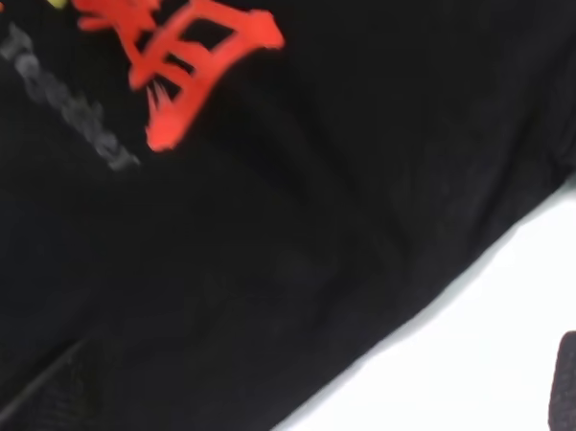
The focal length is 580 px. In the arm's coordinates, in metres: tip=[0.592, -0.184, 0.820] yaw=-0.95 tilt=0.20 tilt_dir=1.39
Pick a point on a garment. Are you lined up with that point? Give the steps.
Garment: at (271, 157)
Spot straight below the gripper: (352, 224)
Offset right in the picture ≈ -0.030 m
Offset up in the picture ≈ 0.024 m
Picture right, in the arm's axes = (cos(yaw), sin(yaw)) = (cos(-0.95), sin(-0.95)) = (0.582, -0.813)
Picture up, in the arm's axes = (-sin(yaw), cos(yaw)) = (0.813, 0.582)
Move = offset right × picture right + offset up × picture up = -0.030 × (0.582, -0.813) + 0.024 × (0.813, 0.582) = (0.002, 0.038) m
Goal = tip + move = (0.592, -0.184) + (0.002, 0.038) = (0.594, -0.146) m
Length of the move = √(0.002² + 0.038²) = 0.038 m
Lined up (within 0.02 m)? 0.038 ≥ 0.02, so no
